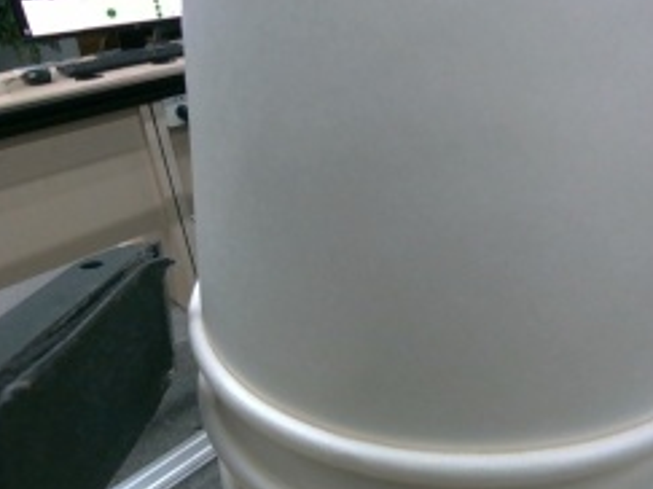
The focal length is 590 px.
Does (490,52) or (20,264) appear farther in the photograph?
(20,264)

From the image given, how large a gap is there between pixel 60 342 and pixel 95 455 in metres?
0.016

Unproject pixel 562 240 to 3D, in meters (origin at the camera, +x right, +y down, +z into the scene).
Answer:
(0.020, 0.000, 0.048)

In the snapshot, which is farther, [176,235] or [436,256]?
[176,235]

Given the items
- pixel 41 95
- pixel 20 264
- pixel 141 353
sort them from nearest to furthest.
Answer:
pixel 141 353
pixel 41 95
pixel 20 264

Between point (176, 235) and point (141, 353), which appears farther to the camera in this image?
point (176, 235)

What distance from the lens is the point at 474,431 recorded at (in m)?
0.054

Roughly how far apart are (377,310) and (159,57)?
4.616 feet

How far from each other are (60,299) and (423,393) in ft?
0.157

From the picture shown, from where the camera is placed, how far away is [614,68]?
0.044 metres

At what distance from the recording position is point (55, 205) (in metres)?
1.400

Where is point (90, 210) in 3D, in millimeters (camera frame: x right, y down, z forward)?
(-547, -82, 1456)

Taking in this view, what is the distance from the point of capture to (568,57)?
4.3cm

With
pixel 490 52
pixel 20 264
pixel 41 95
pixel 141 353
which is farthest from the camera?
pixel 20 264

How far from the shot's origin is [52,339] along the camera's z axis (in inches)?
2.79

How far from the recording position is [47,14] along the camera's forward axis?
1.272 metres

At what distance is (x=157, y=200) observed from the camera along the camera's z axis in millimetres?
1552

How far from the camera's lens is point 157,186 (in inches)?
60.61

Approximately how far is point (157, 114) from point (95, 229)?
1.027 feet

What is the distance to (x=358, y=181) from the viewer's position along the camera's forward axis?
0.049 m

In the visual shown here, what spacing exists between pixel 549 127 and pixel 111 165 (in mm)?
1506

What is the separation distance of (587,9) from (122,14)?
4.827 feet

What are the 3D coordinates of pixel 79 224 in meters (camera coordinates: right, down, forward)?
(-0.568, -0.050, 1.450)
